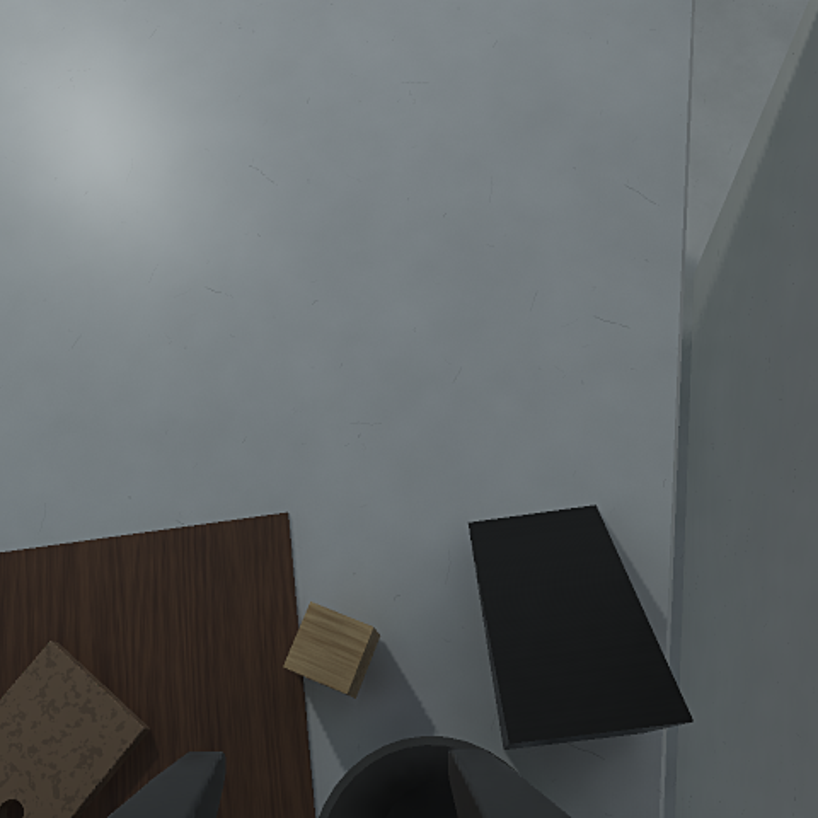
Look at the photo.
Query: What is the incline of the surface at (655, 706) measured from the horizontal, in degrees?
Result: About 48°.
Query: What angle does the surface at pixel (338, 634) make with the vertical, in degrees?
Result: About 90°.
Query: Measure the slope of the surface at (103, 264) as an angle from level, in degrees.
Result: About 0°.
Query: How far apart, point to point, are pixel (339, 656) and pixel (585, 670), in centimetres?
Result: About 11 cm.
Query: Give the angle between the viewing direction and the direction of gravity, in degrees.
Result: About 20°.
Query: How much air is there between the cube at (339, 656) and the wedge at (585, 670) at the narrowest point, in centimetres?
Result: About 5 cm.
